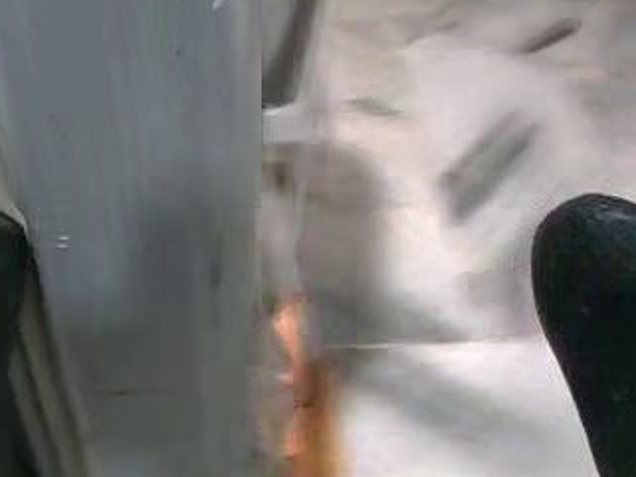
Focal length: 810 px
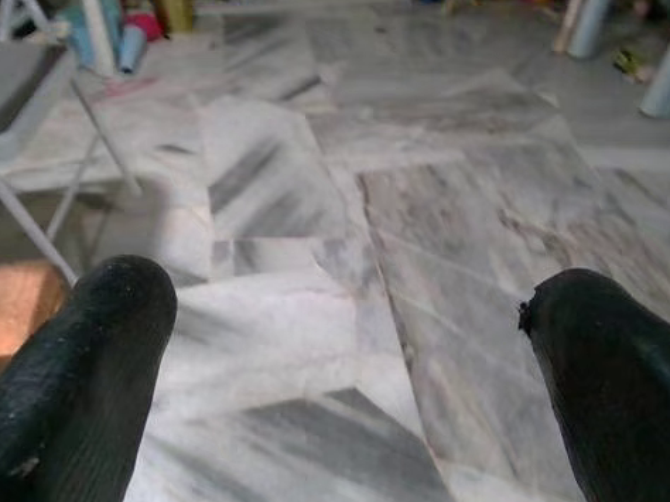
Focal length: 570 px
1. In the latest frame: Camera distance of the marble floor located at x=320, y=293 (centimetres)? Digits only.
114.6
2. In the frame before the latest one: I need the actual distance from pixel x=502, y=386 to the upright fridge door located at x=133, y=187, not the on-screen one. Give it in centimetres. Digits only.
99.6
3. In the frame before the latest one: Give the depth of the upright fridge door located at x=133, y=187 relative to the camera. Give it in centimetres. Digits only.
9.8
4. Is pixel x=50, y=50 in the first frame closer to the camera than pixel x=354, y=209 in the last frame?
Yes
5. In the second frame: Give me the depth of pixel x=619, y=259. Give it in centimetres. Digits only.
123.5
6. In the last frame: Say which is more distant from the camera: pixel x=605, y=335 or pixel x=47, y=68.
pixel x=47, y=68
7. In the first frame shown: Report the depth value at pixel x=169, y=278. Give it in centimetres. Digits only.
11.0
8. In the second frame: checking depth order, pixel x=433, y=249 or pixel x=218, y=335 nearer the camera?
pixel x=218, y=335
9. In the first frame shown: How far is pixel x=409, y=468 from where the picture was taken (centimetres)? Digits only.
96.2
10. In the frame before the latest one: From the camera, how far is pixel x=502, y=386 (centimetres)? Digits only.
104.3
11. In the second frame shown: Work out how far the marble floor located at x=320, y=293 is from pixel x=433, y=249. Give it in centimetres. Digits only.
27.5
